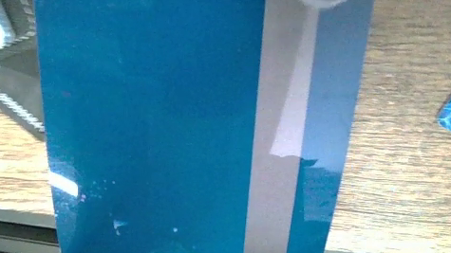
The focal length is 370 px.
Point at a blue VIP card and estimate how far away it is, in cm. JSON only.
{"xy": [199, 91], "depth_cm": 6.0}
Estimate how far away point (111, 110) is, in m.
0.061
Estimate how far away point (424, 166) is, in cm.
11.1
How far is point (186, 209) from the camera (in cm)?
6.8
